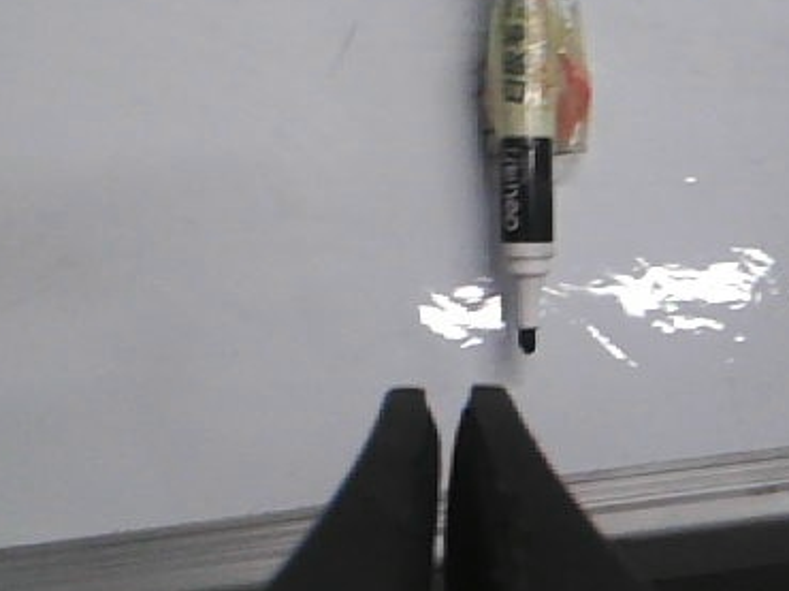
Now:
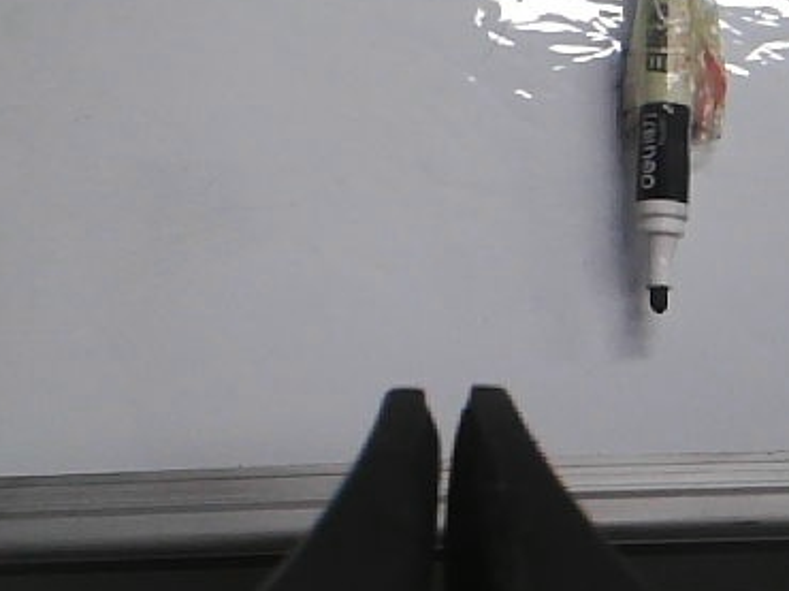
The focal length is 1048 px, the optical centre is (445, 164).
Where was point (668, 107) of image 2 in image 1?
[529, 141]
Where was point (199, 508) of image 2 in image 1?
[73, 588]
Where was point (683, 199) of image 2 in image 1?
[548, 239]
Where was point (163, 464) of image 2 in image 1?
[30, 543]
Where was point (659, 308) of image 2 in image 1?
[528, 348]
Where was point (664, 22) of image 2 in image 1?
[521, 45]
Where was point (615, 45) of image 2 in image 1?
[473, 48]
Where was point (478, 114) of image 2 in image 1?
[330, 138]
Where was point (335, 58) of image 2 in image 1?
[167, 84]
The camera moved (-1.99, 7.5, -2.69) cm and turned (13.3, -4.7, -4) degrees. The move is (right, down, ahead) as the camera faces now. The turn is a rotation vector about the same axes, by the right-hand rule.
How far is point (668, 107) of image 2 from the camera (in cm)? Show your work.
Match in image 1: (529, 141)
Lens distortion: small
Without the rotation = (529, 141) rotated by (-13.3, 4.7, 4) degrees = (612, 398)
Parallax in y = 398 - 107 = 291 px
Pixels from centre = 398 - 164 = 234 px
Depth = (focal length × move down - pixels from centre × move ahead) / parallax = (1048 × 7.5 - 234 × (-2.69)) / 291 = (7860 - (-629.46)) / 291 = 8489.46 / 291 = 29.2 cm
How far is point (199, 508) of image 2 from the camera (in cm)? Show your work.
Match in image 1: (73, 588)
Lens distortion: small
Without the rotation = (73, 588) rotated by (-13.3, 4.7, 4) degrees = (86, 860)
Parallax in y = 860 - 508 = 352 px
Pixels from centre = 860 - 164 = 696 px
Depth = (focal length × move down - pixels from centre × move ahead) / parallax = (1048 × 7.5 - 696 × (-2.69)) / 352 = (7860 - (-1872.24)) / 352 = 9732.24 / 352 = 27.6 cm
